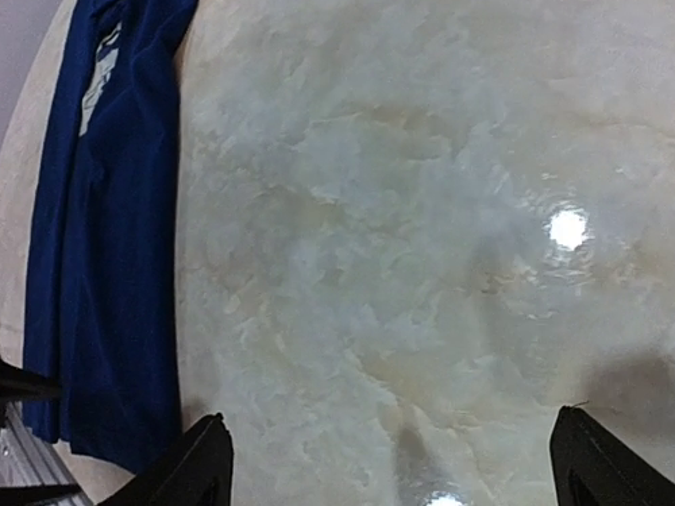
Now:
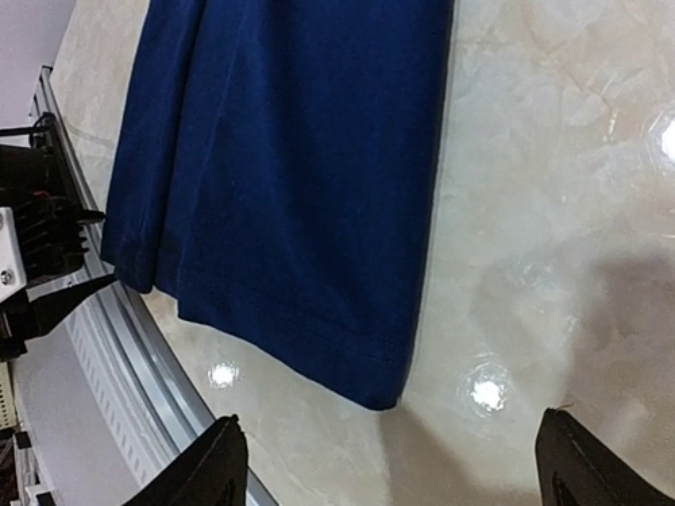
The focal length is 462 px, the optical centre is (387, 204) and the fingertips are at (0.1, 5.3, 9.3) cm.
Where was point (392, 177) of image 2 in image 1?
[156, 354]
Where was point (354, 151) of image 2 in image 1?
[139, 341]
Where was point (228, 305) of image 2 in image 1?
[97, 441]
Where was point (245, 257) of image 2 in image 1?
[100, 409]
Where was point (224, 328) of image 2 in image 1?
[97, 456]
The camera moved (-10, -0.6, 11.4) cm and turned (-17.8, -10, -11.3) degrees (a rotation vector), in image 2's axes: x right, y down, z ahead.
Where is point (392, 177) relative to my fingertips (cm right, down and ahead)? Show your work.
Same point in image 1: (156, 354)
Lens distortion: too large to triangulate
Depth ≈ 15.7 cm
Right of the camera = (x - centre x) * depth / focal length = (392 - 387) * 15.7 / 462 = 0.2 cm
Down from the camera = (y - centre y) * depth / focal length = (177 - 204) * 15.7 / 462 = -0.9 cm
Offset = (right, down, depth) - fingertips = (0.2, -0.9, 15.7) - (0.1, 5.3, 9.3) = (0.1, -6.2, 6.4) cm
Would the fingertips close on that exact spot? no
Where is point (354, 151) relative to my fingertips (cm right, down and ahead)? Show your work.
Same point in image 1: (139, 341)
Lens distortion: too large to triangulate
Depth ≈ 16.7 cm
Right of the camera = (x - centre x) * depth / focal length = (354 - 387) * 16.7 / 462 = -1.2 cm
Down from the camera = (y - centre y) * depth / focal length = (151 - 204) * 16.7 / 462 = -1.9 cm
Offset = (right, down, depth) - fingertips = (-1.2, -1.9, 16.7) - (0.1, 5.3, 9.3) = (-1.3, -7.2, 7.4) cm
Would the fingertips close on that exact spot? no
